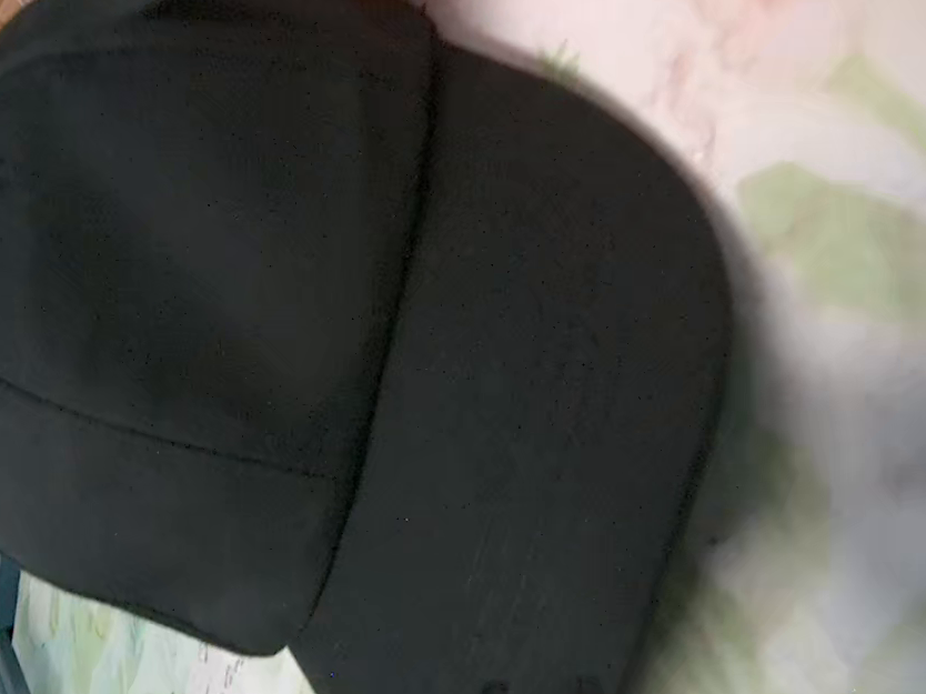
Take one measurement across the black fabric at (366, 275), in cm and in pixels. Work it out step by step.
True size ≈ 14.7 cm
Edge pixels: (181, 628), (482, 57)
Apparent size = √((482 − 181)² + (628 − 57)²) = 645 px
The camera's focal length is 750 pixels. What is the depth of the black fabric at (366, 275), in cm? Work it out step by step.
Distance = focal length × true size ÷ apparent size = 750 × 14.7 ÷ 645 = 17.1 cm
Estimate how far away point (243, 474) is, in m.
0.16
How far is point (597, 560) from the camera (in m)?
0.13
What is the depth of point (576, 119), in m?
0.16
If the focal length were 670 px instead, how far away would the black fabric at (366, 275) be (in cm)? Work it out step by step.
Distance = focal length × true size ÷ apparent size = 670 × 14.7 ÷ 645 = 15.3 cm
